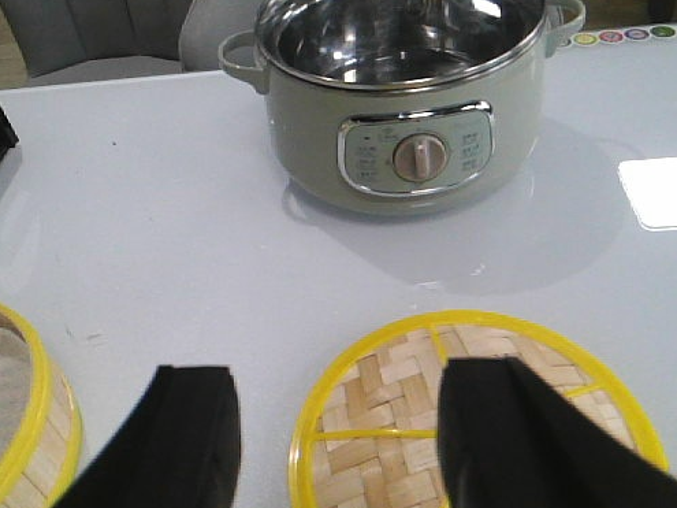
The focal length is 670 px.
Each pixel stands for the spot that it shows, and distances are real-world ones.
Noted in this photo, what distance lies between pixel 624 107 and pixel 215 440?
0.675 metres

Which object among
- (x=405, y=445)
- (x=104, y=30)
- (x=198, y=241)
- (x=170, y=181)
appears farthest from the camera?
(x=104, y=30)

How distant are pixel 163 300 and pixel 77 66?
1120 mm

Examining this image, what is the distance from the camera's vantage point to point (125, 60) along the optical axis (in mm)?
1466

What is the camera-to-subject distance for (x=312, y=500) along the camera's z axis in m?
0.399

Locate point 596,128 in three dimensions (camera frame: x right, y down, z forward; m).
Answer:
(0.248, -0.121, 0.651)

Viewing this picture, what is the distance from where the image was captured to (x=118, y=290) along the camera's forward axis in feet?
1.833

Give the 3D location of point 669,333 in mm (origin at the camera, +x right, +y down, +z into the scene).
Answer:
(231, 55, 482)

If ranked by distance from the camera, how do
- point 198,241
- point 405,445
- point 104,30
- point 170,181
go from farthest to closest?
point 104,30 > point 170,181 > point 198,241 > point 405,445

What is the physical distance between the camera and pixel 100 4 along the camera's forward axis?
1404 mm

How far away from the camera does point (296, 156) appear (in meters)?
0.559

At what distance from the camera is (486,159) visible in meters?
0.526

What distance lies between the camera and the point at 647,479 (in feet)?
0.245

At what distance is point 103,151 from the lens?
2.302 ft

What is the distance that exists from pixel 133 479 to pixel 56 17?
1.534 meters

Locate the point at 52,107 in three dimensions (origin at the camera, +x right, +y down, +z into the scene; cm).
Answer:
(-33.2, -17.0, 77.2)

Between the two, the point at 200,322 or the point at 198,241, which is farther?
the point at 198,241

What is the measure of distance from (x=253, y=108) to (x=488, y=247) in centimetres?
32.0

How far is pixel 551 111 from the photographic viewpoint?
67.7cm

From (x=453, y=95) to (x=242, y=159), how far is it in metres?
0.258

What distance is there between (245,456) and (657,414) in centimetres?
26.5

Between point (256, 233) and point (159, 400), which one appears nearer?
point (159, 400)
